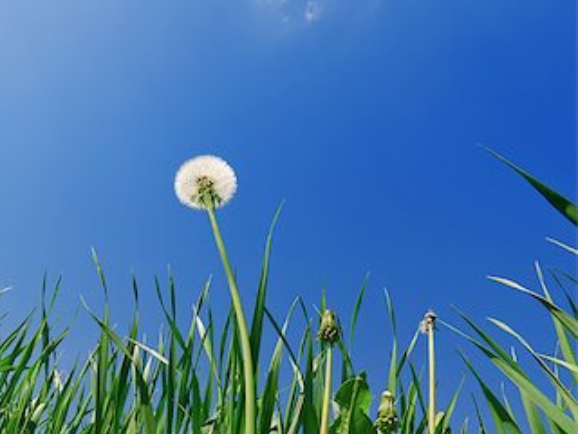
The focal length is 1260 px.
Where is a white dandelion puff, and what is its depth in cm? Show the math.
Location: (205, 183)
Endpoints: (176, 185), (235, 179)
Span in pixels = sqrt((235 - 176)^2 + (185 - 179)^2) = 59 px
Real span ≈ 4.9 cm
Depth = focal length * real span / span in pixels = 1260 * 4.9 / 59 = 104.6 cm
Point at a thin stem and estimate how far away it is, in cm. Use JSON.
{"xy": [324, 433], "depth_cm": 76.0}
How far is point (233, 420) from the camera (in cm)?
80.4
